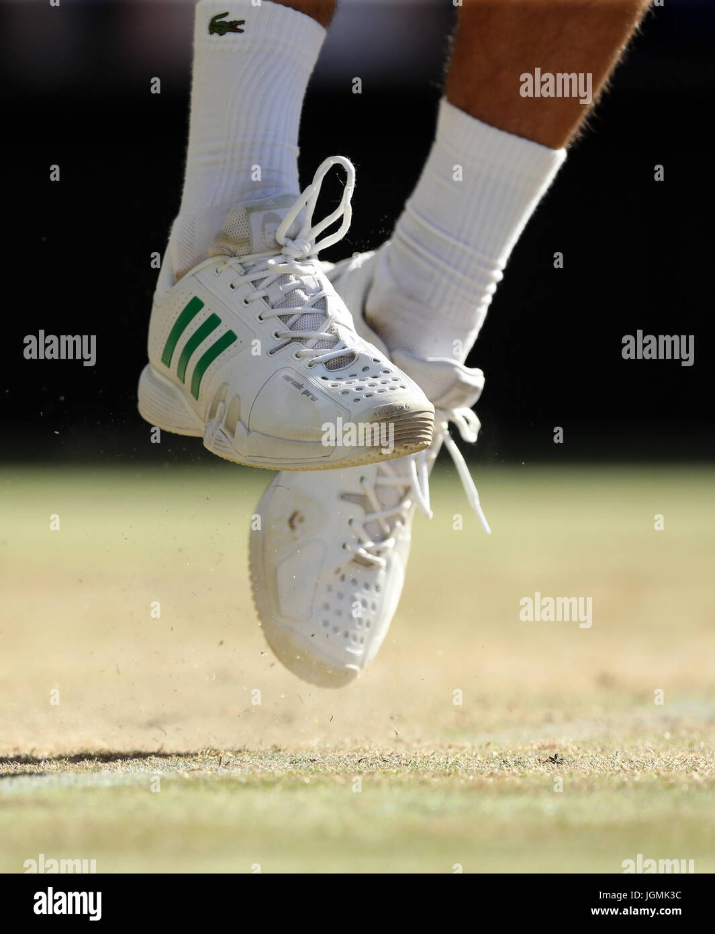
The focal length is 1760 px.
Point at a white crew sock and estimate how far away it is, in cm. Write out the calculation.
Location: (457, 235)
Endpoints: (405, 347), (504, 133)
Span in the image = √((504 - 405)² + (347 - 133)²) = 236 px
Physical span ≈ 16.5 cm
Distance from the camera = focal length × physical span / span in the image = 1760 × 16.5 / 236 = 123.1 cm
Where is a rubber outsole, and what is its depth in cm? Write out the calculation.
Location: (219, 442)
Endpoints: (138, 408), (423, 447)
Span in the image = √((423 - 138)² + (447 - 408)²) = 288 px
Physical span ≈ 18.7 cm
Distance from the camera = focal length × physical span / span in the image = 1760 × 18.7 / 288 = 114.3 cm
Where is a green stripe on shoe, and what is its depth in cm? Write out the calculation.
Location: (180, 328)
Endpoints: (162, 361), (197, 298)
Span in the image = √((197 - 162)² + (361 - 298)²) = 72 px
Physical span ≈ 4.9 cm
Distance from the camera = focal length × physical span / span in the image = 1760 × 4.9 / 72 = 119.8 cm
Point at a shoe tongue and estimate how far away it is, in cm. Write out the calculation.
Location: (254, 227)
Endpoints: (208, 252), (297, 199)
Span in the image = √((297 - 208)² + (252 - 199)²) = 104 px
Physical span ≈ 6.9 cm
Distance from the camera = focal length × physical span / span in the image = 1760 × 6.9 / 104 = 116.8 cm
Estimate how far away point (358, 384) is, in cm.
110.2
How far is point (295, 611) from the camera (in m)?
1.245
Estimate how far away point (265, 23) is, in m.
1.152
